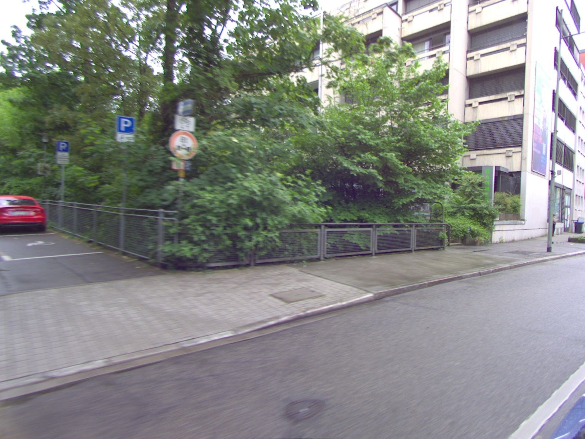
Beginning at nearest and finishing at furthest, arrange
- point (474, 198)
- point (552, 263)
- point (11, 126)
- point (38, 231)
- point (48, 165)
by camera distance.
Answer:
point (552, 263) → point (38, 231) → point (474, 198) → point (48, 165) → point (11, 126)

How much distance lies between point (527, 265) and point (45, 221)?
57.5 feet

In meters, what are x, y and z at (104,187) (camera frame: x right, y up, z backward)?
(-5.41, 0.90, -10.58)

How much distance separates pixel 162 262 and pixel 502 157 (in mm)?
22718

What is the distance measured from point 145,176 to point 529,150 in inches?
870

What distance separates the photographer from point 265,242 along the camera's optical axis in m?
8.42

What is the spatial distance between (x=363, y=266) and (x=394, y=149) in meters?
7.22

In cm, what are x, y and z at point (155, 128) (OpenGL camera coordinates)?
(-419, 267, -1124)

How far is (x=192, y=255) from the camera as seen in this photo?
7.57m

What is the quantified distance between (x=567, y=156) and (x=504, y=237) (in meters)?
17.0

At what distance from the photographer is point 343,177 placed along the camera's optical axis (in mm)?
15057

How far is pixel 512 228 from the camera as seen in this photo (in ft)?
64.8

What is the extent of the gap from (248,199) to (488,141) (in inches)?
841

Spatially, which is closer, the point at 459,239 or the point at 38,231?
the point at 38,231

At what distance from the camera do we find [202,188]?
26.6 ft

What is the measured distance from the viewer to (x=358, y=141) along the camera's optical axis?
1514 centimetres

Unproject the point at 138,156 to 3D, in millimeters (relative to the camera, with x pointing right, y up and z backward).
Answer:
(-4414, 1741, -10561)

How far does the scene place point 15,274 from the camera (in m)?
7.05

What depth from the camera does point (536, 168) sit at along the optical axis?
75.2 feet

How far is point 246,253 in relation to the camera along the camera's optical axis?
27.0ft

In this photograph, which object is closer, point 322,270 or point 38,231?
point 322,270

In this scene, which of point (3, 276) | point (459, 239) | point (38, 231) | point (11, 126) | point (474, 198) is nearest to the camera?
point (3, 276)

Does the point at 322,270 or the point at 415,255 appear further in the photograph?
the point at 415,255
